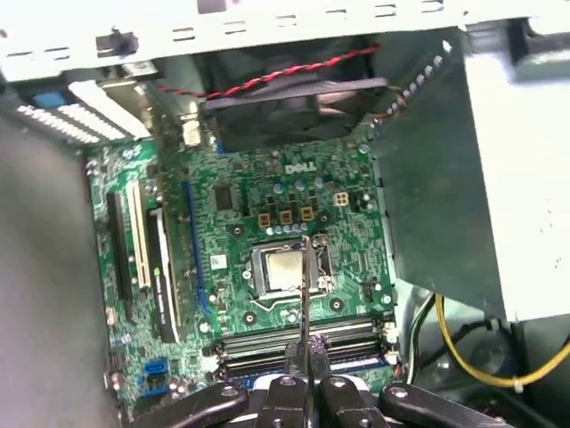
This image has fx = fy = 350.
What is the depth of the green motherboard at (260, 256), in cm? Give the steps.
True size ≈ 24.2 cm
Opposite edges: (100, 271), (382, 245)
Size in the image = √((382 − 100)² + (271 − 245)²) = 283 px
Depth = focal length × true size / size in the image = 350 × 24.2 / 283 = 29.9 cm
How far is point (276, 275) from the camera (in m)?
0.297
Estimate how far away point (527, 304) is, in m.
0.165
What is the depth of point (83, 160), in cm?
29.9
